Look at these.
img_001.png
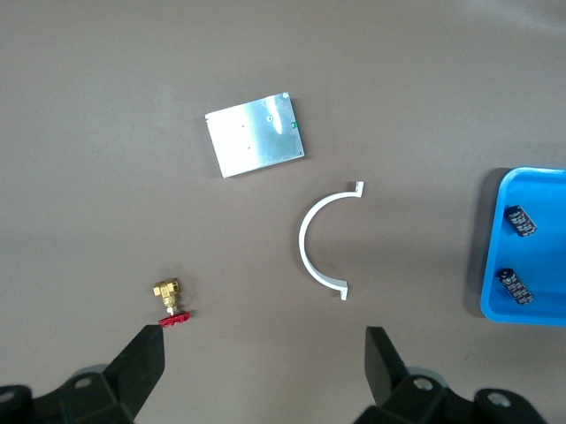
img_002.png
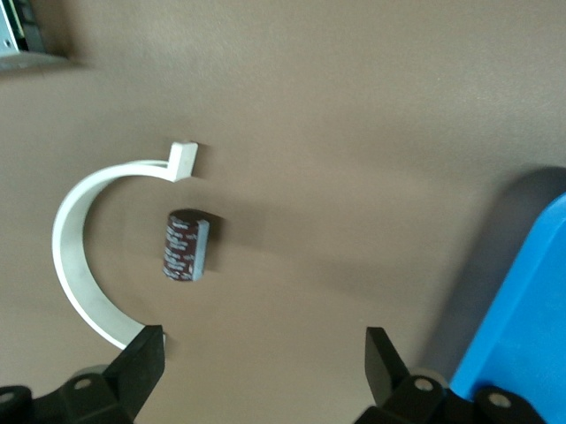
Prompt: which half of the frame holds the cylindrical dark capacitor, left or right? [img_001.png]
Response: right

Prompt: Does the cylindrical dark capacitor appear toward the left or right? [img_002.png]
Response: left

